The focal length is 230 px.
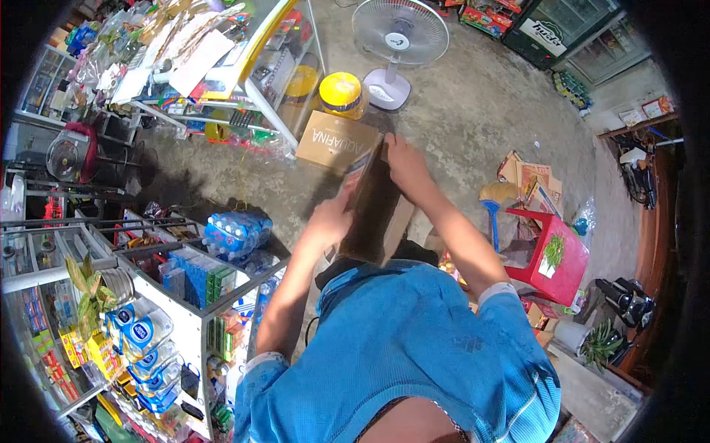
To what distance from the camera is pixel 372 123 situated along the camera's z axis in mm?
1424

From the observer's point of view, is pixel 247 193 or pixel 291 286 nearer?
pixel 291 286

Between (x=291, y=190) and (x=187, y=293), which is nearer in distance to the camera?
(x=187, y=293)

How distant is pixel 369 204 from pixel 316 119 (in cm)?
65.2

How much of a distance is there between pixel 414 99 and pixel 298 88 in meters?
0.866

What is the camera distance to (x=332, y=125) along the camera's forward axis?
1.104m

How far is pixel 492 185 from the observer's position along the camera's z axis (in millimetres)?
1332

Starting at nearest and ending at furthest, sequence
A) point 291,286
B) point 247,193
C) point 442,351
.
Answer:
1. point 442,351
2. point 291,286
3. point 247,193

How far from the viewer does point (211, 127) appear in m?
1.183

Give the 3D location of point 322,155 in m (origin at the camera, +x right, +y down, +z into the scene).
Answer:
(-0.124, -0.337, 1.100)

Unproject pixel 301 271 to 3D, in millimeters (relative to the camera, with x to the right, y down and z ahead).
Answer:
(-73, 78, 354)

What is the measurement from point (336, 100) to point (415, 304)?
1.057m

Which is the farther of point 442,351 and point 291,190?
point 291,190

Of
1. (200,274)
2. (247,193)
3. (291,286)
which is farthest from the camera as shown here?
(247,193)

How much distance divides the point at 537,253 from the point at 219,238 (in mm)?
1694

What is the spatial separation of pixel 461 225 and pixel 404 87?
1.300 meters

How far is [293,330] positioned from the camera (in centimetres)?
36.3

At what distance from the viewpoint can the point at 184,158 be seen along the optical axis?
1.420 meters

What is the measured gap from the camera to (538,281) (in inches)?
35.69

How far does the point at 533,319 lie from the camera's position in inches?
43.76

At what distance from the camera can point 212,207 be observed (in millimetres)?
1401

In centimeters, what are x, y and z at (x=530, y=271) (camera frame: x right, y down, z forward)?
(103.4, 27.5, 95.6)

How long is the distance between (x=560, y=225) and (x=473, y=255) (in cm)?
117.3
